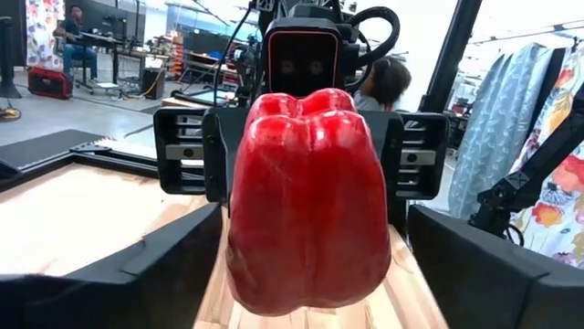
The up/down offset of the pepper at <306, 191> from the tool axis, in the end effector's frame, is 1.9 cm up.
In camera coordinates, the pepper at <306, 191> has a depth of 8.7 cm.
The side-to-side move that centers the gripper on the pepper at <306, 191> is 0.6 cm to the left.
